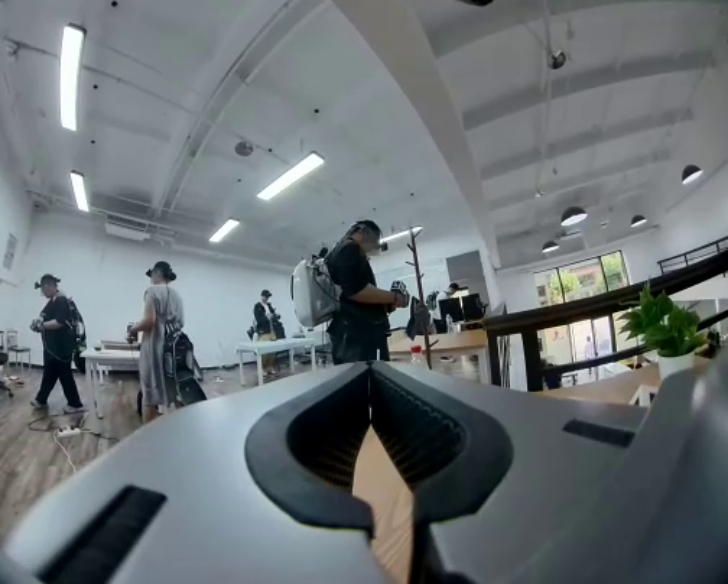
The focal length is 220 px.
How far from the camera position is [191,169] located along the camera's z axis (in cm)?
252.7

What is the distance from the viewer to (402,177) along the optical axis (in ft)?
12.37

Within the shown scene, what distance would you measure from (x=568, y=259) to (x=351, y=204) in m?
6.46

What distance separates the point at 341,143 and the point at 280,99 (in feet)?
3.73

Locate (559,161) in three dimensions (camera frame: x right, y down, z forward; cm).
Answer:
(395.7, -248.1, 295.5)

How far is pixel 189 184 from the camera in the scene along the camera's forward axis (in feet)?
10.06

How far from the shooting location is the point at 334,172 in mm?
3485

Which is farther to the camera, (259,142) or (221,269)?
(221,269)

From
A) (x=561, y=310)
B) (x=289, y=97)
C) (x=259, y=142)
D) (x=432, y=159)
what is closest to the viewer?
(x=561, y=310)

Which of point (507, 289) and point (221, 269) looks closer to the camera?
point (221, 269)

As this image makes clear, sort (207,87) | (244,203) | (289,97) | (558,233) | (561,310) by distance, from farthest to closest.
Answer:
(558,233), (244,203), (289,97), (207,87), (561,310)

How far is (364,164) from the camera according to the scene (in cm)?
333.1

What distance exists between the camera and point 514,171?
335.2 centimetres

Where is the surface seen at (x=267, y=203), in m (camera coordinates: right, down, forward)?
(-2.063, -1.841, 4.172)

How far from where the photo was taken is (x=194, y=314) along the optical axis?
4.54 metres

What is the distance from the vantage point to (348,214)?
16.754 feet

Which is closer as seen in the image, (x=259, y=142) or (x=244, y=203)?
(x=259, y=142)

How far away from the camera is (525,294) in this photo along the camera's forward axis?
19.515 feet

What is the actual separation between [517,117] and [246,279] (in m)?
7.02

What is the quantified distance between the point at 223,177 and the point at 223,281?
9.746ft

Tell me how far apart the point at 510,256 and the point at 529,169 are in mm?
3167

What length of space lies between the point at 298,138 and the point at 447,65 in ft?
7.19

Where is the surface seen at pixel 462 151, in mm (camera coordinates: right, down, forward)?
(728, -1012, 1298)
